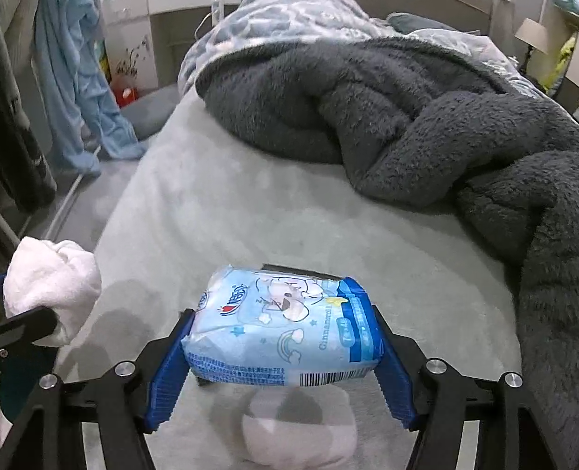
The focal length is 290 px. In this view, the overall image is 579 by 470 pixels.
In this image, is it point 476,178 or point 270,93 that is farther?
point 270,93

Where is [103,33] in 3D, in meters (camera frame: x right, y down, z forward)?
(-0.691, -0.762, 0.699)

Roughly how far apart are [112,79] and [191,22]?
21.56 inches

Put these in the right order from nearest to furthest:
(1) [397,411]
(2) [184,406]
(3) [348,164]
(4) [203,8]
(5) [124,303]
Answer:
(1) [397,411] < (2) [184,406] < (5) [124,303] < (3) [348,164] < (4) [203,8]

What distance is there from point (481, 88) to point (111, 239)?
502 millimetres

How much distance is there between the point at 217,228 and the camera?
0.826ft

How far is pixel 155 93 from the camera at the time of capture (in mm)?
1234

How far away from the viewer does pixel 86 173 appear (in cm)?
89.2

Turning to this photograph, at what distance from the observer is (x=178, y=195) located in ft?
0.916

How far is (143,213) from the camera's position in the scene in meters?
0.268

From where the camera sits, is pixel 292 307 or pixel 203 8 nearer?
pixel 292 307

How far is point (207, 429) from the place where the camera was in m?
0.145

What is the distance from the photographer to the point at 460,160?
0.711ft

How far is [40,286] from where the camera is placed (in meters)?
0.107

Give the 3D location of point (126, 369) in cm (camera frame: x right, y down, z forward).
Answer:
(-4.9, 4.1, 6.9)

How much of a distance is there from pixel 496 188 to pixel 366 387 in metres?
0.200

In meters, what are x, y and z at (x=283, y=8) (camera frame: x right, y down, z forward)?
(-0.010, -0.675, 0.657)

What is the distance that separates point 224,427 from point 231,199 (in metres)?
0.203

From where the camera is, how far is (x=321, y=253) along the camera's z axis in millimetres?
241

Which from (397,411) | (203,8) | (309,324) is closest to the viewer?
(397,411)

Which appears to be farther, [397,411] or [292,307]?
[292,307]

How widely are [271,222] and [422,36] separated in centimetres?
133.2

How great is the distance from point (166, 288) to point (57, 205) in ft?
3.398
